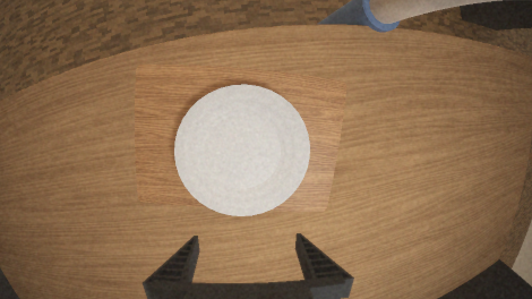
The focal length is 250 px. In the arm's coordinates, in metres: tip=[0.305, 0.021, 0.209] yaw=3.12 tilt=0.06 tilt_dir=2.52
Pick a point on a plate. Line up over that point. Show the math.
Plate: at (241, 150)
Where the gripper would land: (237, 143)
Offset right in the picture ≈ 0.007 m
Offset up in the picture ≈ -0.012 m
Picture right, in the arm's axes = (cos(yaw), sin(yaw)) = (cos(3.12), sin(3.12)) = (-1.000, 0.022)
Picture up, in the arm's axes = (-sin(yaw), cos(yaw)) = (-0.022, -1.000)
Move = offset right * picture right + offset up * picture up = 0.007 * (-1.000, 0.022) + (-0.012) * (-0.022, -1.000) = (-0.007, 0.012) m
Goal = tip + move = (0.305, 0.021) + (-0.007, 0.012) = (0.298, 0.033) m
Distance to move = sqrt((-0.007)^2 + 0.012^2) = 0.014 m
Lined up before moving (within 0.02 m)? 0.014 < 0.02, so yes
